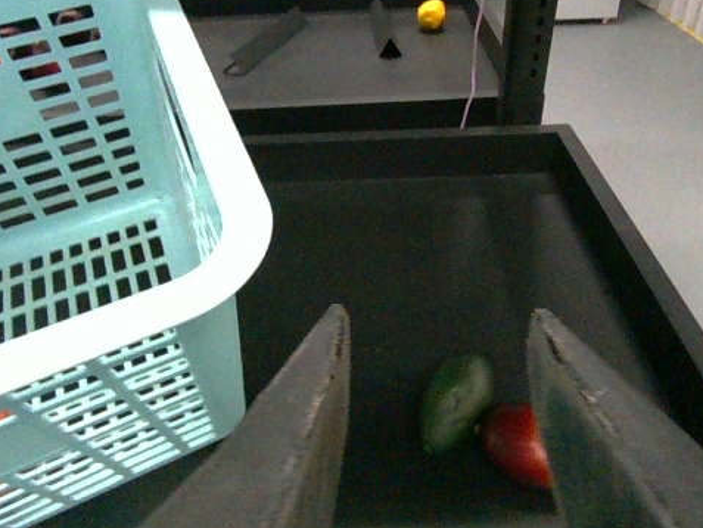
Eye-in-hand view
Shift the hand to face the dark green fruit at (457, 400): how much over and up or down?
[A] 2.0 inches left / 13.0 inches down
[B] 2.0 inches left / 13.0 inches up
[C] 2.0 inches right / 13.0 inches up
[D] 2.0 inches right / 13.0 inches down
D
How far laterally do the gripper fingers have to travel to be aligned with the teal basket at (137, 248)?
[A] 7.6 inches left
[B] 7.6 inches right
A
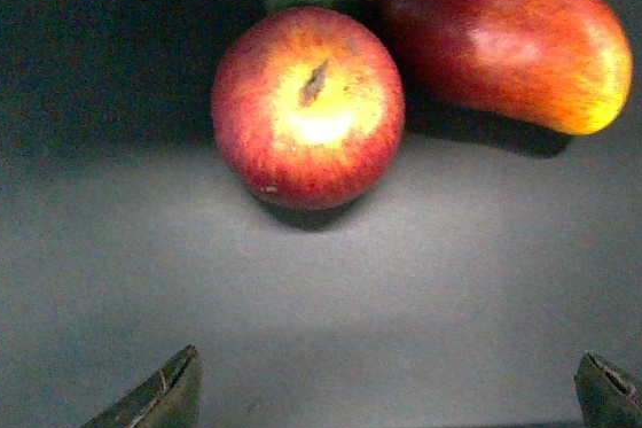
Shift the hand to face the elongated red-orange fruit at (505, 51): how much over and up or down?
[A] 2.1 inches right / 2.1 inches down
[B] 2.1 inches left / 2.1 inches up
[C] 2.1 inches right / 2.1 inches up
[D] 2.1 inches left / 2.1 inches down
C
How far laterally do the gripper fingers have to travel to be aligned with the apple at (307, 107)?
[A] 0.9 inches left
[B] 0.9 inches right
A
